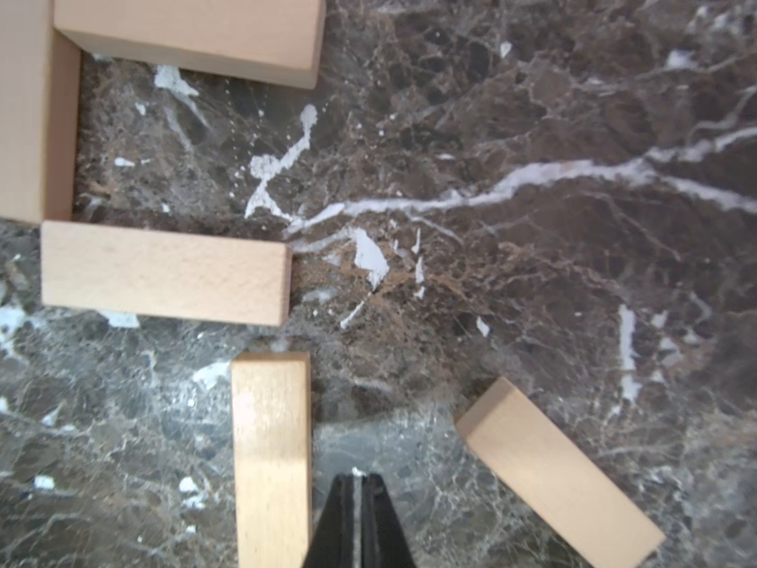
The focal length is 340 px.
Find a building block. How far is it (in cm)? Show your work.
Position in the image: (239, 38)
Edges: (78, 44), (320, 44)
Size in the image = 320 − 78 = 242 px
Real size ≈ 8.9 cm
Depth = focal length × real size ÷ size in the image = 340 × 8.9 ÷ 242 = 12.5 cm
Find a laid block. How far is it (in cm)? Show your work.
Position in the image: (172, 274)
Edges: (41, 261), (289, 286)
Size in the image = √((289 − 41)² + (286 − 261)²) = 249 px
Real size ≈ 9.1 cm
Depth = focal length × real size ÷ size in the image = 340 × 9.1 ÷ 249 = 12.4 cm
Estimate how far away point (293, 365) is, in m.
0.129
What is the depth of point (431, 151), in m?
0.133
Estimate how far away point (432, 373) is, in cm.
14.4
